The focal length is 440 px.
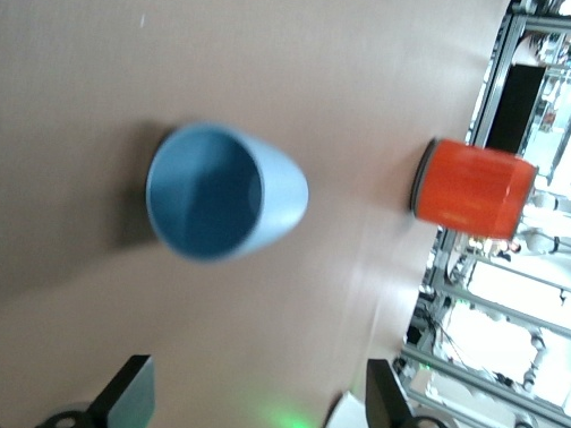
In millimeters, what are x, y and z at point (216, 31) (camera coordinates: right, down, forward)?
(-42, -113, 273)

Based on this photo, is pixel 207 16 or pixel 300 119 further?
pixel 300 119

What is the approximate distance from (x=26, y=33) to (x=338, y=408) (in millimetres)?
854

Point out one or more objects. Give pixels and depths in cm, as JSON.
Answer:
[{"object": "can", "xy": [474, 187], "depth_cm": 81.9}, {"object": "cup", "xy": [222, 189], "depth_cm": 30.6}]

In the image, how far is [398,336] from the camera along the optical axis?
51.90 inches

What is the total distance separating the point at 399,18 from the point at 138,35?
0.405 m

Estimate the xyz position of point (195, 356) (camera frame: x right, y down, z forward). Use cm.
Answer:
(-7.5, 11.9, 36.4)

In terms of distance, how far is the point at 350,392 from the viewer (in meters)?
0.959

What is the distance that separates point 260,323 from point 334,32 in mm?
292

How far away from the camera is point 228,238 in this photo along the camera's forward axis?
281mm

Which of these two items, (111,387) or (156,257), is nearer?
(111,387)

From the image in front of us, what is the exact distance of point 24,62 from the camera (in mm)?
182

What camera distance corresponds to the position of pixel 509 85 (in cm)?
181.0

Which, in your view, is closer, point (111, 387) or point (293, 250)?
point (111, 387)

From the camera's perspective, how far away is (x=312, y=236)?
0.503 m

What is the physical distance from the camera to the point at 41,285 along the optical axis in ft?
0.720

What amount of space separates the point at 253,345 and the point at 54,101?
0.325 meters

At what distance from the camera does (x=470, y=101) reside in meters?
1.154
